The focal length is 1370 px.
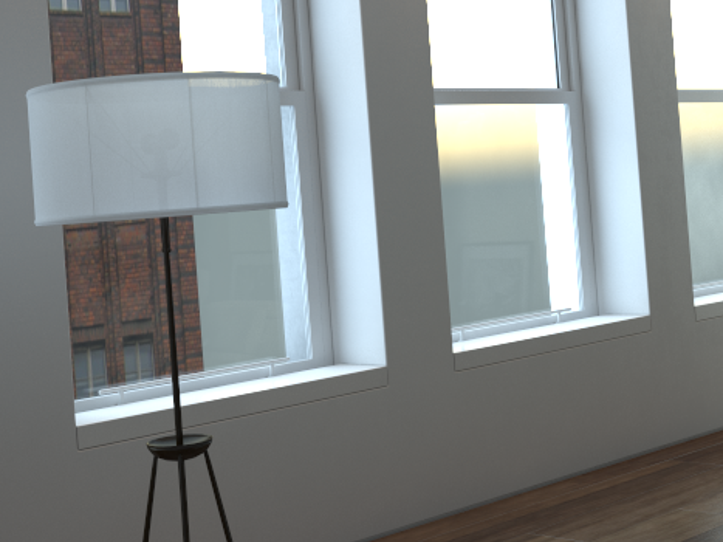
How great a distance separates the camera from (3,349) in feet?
14.9

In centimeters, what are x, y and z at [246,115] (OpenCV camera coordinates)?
(-30, -41, 364)

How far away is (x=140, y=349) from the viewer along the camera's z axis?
5.27 meters

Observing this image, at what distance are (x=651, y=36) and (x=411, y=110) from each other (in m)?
1.83

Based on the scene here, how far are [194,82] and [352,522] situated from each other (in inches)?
99.1

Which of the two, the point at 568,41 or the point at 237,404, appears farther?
the point at 568,41

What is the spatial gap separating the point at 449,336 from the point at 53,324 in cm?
191

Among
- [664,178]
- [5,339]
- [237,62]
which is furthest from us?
[664,178]

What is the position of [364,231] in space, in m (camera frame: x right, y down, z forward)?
(0.01, -0.17, 5.70)

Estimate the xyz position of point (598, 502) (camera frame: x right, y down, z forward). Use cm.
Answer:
(101, 98, 592)

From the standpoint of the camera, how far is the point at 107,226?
17.0 ft

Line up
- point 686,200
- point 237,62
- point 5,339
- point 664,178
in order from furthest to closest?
point 686,200 → point 664,178 → point 237,62 → point 5,339

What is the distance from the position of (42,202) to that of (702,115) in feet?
16.7

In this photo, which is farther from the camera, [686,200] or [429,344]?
[686,200]

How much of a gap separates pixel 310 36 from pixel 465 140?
1042 millimetres

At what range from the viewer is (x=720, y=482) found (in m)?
6.10

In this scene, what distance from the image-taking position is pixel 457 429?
5955mm

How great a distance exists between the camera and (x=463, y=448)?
19.6 feet

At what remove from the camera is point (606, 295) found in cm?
711

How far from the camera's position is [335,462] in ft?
18.0

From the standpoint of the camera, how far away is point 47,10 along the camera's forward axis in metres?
4.63

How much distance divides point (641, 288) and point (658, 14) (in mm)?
1431

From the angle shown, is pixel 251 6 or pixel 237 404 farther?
pixel 251 6
